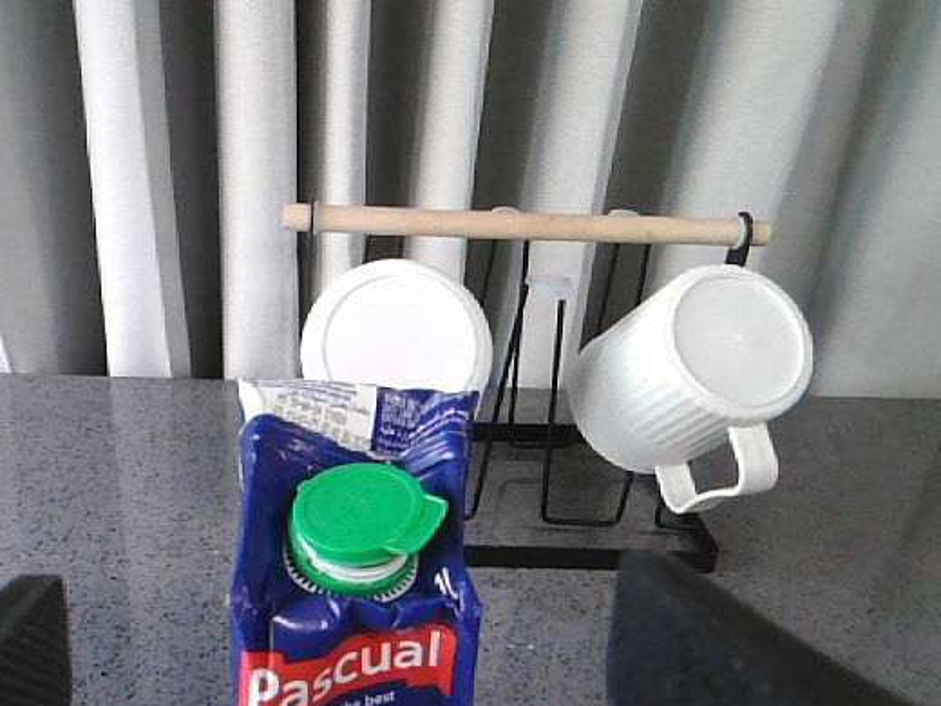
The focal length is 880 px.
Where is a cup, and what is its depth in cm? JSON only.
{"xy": [710, 361], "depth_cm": 39.1}
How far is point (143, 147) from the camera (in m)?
0.551
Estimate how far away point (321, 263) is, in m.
0.571
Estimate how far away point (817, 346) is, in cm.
68.1
